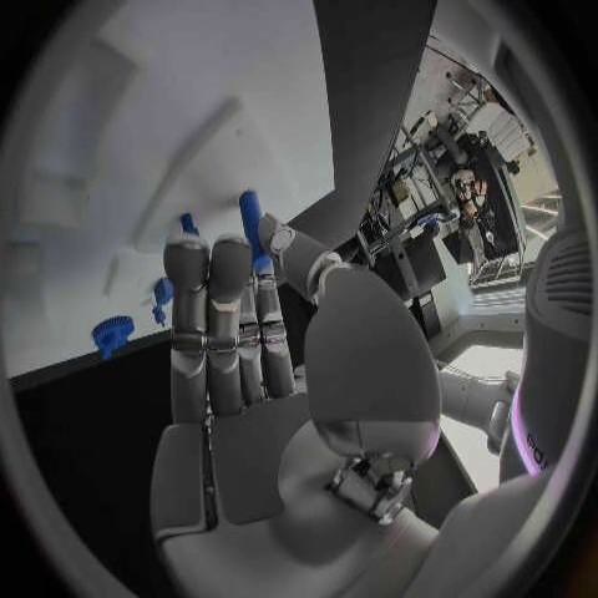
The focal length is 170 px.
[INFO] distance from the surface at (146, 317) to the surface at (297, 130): 27.4 centimeters.
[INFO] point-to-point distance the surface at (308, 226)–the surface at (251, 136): 20.8 centimeters.
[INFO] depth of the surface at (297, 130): 9.6 centimeters.
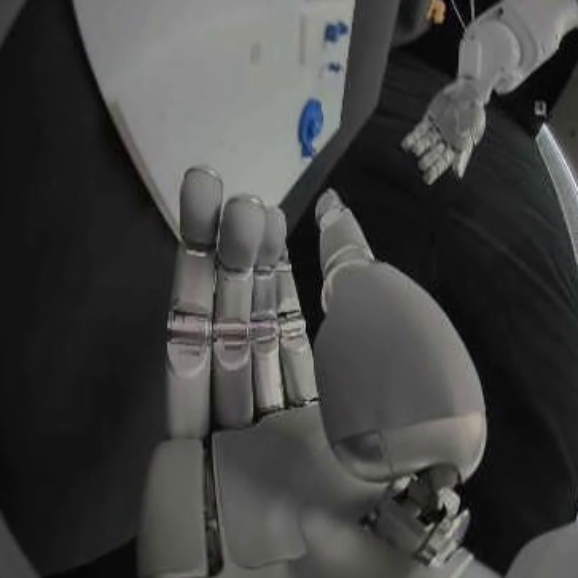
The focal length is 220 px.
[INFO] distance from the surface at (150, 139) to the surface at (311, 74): 23.4 centimeters.
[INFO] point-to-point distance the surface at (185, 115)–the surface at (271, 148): 13.8 centimeters.
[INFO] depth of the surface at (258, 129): 21.5 centimeters.
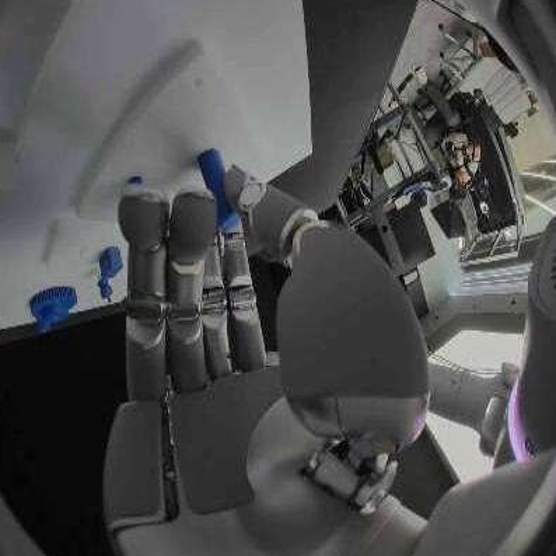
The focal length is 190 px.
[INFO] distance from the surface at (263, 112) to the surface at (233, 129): 2.3 centimeters.
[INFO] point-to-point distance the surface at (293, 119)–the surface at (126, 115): 11.8 centimeters.
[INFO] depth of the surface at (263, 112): 10.7 centimeters.
